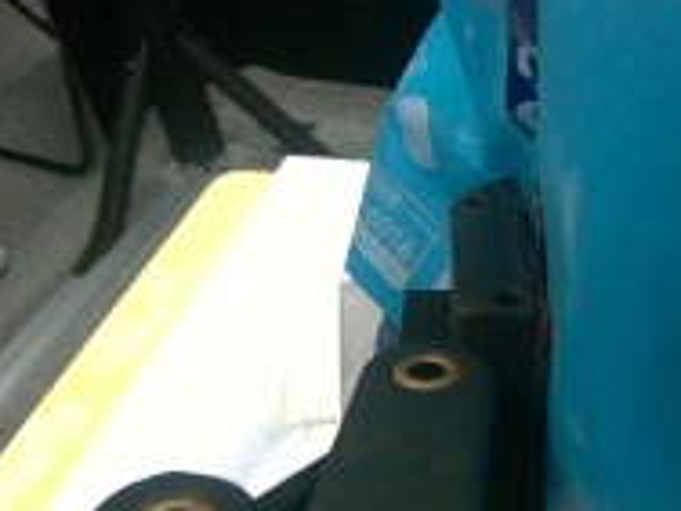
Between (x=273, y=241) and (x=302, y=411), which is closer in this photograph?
(x=302, y=411)

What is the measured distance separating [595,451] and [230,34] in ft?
5.300

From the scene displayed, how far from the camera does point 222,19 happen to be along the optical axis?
5.176 ft

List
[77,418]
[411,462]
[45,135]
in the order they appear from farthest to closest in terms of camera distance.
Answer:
1. [45,135]
2. [77,418]
3. [411,462]

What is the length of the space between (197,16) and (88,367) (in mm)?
1188

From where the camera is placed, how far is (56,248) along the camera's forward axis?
5.220 feet

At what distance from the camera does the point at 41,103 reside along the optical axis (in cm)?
198.3

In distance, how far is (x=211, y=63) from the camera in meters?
1.551

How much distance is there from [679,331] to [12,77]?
225.7 cm

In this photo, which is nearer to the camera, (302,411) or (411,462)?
(411,462)

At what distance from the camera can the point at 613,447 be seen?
2.58 inches

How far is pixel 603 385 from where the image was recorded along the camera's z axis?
6.6cm

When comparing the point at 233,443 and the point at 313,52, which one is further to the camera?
the point at 313,52

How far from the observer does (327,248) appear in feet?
1.829

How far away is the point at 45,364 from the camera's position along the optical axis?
4.533 feet

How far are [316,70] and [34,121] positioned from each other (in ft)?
2.422

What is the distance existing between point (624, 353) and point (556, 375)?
0.017 m

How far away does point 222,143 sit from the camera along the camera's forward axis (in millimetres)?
1732

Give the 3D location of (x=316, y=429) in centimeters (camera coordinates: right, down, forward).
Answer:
(-1.2, 9.7, 45.0)

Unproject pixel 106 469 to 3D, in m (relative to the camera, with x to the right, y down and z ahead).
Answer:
(-0.126, 0.117, 0.457)

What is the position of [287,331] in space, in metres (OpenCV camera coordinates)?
(-0.031, 0.048, 0.508)

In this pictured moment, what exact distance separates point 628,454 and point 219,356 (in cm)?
45.4

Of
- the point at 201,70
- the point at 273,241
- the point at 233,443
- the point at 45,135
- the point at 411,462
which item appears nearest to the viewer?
the point at 411,462
